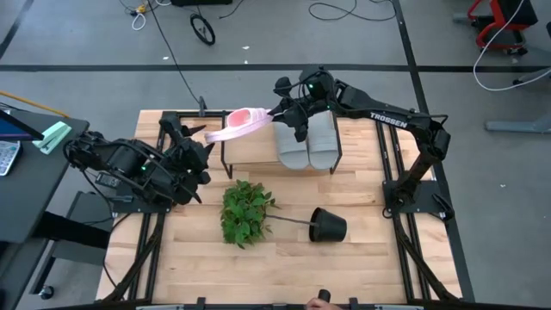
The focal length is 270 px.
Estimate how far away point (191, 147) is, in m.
0.573
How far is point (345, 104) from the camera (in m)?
0.691
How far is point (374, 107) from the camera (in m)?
0.689
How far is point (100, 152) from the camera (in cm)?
54.5
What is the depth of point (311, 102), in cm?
75.4
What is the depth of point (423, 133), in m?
0.661
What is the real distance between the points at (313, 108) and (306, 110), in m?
0.021
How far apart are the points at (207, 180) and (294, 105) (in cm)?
30.4
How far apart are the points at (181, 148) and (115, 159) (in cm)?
12.2
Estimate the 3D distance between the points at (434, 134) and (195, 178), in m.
0.612
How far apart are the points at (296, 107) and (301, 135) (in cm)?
10.5
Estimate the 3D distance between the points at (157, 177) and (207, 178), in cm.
15.6
